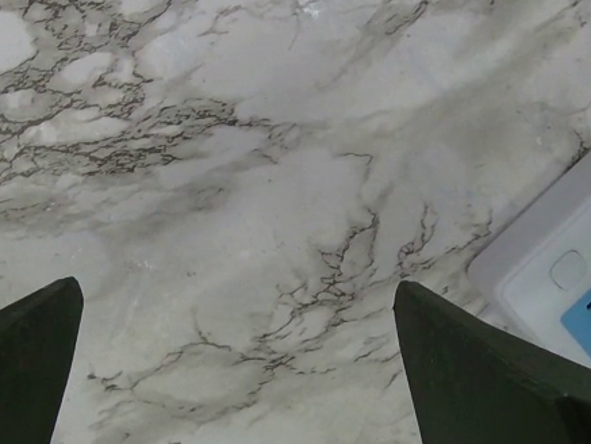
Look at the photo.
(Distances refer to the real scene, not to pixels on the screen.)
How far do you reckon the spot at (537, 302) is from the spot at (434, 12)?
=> About 13.0 cm
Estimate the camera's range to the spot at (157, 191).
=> About 22.0 cm
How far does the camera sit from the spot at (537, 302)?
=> About 23.2 cm
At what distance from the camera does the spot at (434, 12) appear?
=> About 22.4 cm
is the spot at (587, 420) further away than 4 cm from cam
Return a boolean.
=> True
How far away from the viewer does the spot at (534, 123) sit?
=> About 24.5 cm
